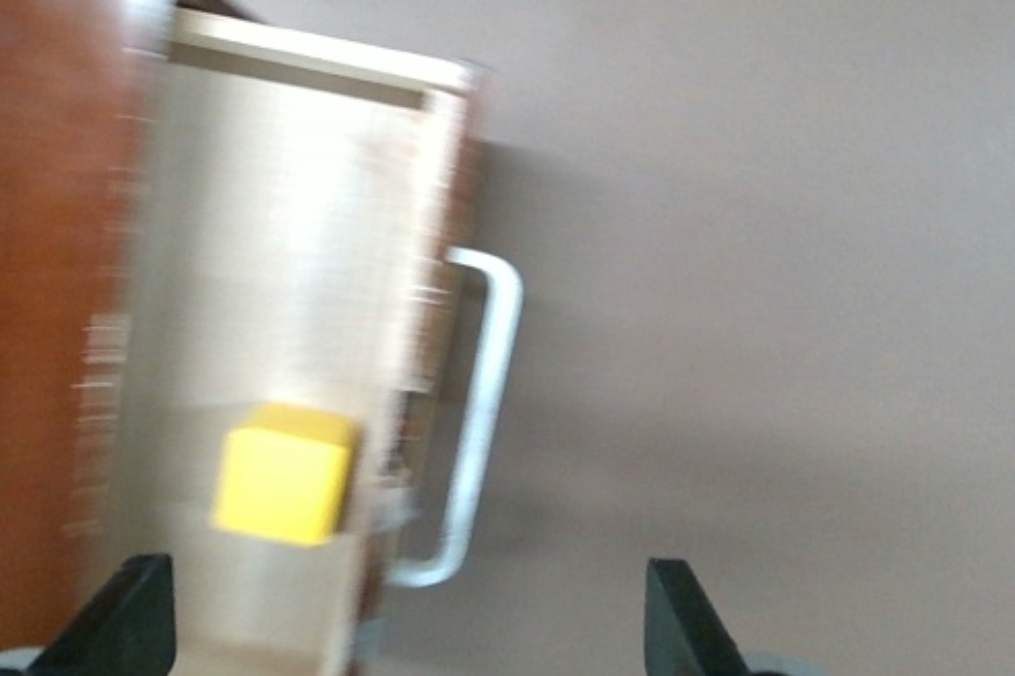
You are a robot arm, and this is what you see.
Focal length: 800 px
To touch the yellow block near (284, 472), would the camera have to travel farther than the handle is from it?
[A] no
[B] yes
A
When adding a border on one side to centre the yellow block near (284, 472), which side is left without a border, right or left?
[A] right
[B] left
A
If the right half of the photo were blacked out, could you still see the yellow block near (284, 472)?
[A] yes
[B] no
A
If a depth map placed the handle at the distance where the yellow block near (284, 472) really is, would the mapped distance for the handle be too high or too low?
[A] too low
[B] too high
A
